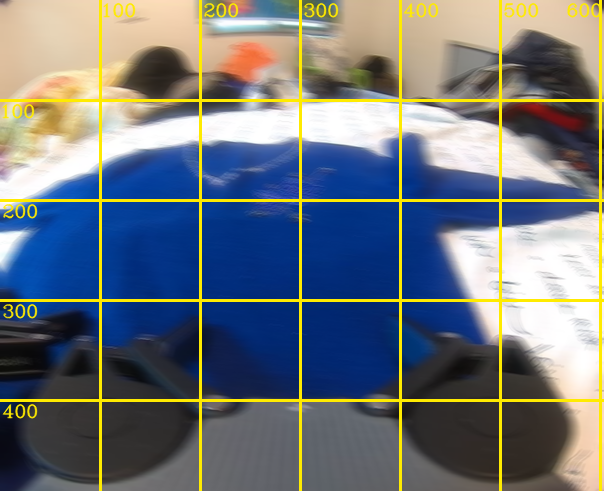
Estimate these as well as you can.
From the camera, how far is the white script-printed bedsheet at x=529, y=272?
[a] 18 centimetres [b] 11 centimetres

a

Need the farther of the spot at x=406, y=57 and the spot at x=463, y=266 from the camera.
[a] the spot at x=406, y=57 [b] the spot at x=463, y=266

a

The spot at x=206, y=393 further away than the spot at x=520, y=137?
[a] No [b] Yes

a

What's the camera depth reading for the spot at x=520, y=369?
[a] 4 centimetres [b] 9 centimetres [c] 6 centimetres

c

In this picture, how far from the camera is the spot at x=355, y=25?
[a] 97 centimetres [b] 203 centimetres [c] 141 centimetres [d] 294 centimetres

b

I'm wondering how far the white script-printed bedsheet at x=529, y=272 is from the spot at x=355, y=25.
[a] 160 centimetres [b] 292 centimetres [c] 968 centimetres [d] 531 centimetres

b

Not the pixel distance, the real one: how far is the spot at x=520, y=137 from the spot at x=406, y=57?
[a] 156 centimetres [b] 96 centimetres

a

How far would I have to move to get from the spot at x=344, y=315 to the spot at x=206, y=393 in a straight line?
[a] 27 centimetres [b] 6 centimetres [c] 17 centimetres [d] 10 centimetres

d

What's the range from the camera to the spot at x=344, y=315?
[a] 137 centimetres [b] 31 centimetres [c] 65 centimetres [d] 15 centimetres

d

